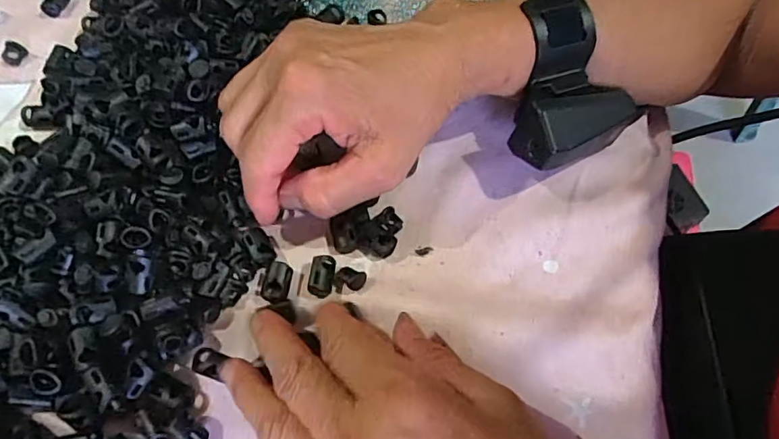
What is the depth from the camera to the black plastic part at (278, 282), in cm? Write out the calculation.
Edges: (281, 261), (271, 303)
True size parallel to the image plane ≈ 2.2 cm
Size in the image = sqrt((281 - 271)^2 + (303 - 261)^2) = 43 px
Focal length ≈ 530 px
Depth = focal length * true size / size in the image = 530 * 2.2 / 43 = 27.1 cm
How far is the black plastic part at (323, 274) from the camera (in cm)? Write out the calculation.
Edges: (325, 255), (318, 298)
True size parallel to the image plane ≈ 2.3 cm
Size in the image = sqrt((325 - 318)^2 + (298 - 255)^2) = 44 px
Depth = focal length * true size / size in the image = 530 * 2.3 / 44 = 27.7 cm
